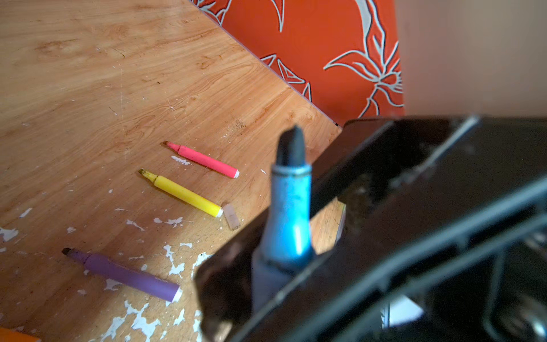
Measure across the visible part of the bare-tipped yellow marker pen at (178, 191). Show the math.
Real span ≈ 12.4 cm
Edges: (139, 171), (222, 214)
Apparent span = sqrt((222 - 139)^2 + (214 - 171)^2) = 93 px
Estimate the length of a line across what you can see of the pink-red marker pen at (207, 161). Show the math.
Real span ≈ 12.1 cm
Edges: (164, 143), (238, 175)
Apparent span = sqrt((238 - 164)^2 + (175 - 143)^2) = 81 px
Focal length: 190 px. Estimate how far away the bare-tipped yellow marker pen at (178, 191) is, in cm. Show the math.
Depth = focal length * real span / apparent span = 190 * 12.4 / 93 = 25.3 cm
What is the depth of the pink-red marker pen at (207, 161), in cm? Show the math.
Depth = focal length * real span / apparent span = 190 * 12.1 / 81 = 28.4 cm
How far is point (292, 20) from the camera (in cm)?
53.2
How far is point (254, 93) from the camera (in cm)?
46.7
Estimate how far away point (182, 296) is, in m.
0.22
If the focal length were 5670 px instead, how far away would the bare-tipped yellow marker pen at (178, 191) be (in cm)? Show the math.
Depth = focal length * real span / apparent span = 5670 * 12.4 / 93 = 756.0 cm
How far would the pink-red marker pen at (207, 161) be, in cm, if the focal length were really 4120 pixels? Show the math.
Depth = focal length * real span / apparent span = 4120 * 12.1 / 81 = 615.5 cm
